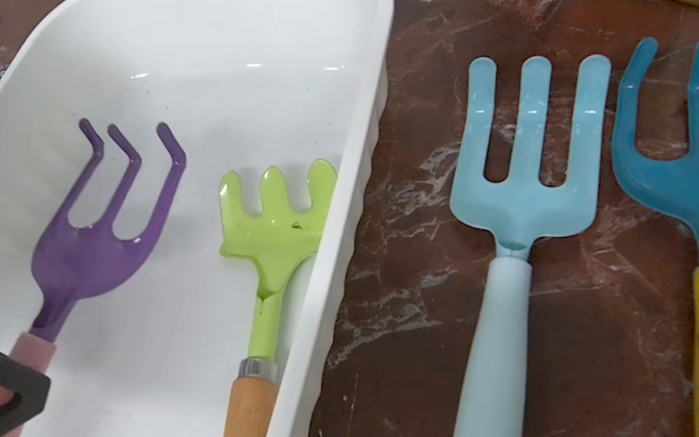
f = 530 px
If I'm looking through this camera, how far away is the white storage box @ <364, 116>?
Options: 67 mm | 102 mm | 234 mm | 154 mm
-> 234 mm
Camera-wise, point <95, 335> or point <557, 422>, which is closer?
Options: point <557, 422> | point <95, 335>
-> point <557, 422>
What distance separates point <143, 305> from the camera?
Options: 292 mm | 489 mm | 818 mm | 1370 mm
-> 292 mm
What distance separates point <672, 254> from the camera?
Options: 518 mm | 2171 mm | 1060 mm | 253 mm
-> 253 mm
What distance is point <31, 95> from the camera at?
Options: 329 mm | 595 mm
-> 329 mm
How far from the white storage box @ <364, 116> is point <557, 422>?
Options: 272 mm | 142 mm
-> 142 mm
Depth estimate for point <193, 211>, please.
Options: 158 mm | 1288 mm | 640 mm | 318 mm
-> 318 mm
